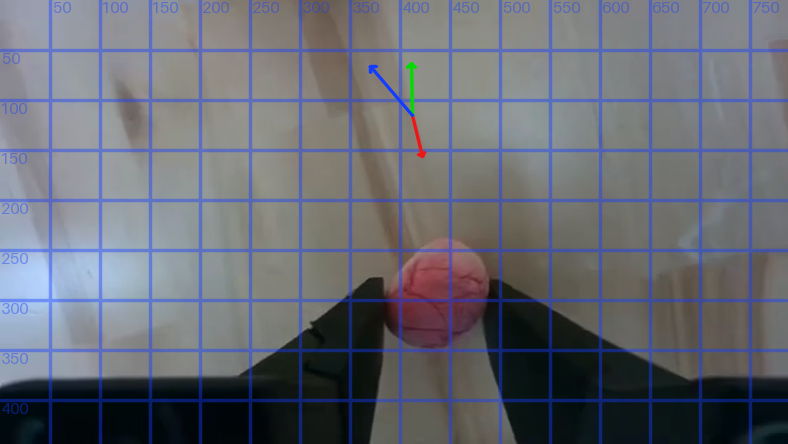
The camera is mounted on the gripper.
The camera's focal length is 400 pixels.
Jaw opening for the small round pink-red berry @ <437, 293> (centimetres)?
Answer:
2.9
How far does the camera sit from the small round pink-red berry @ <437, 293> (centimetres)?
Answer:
9.6
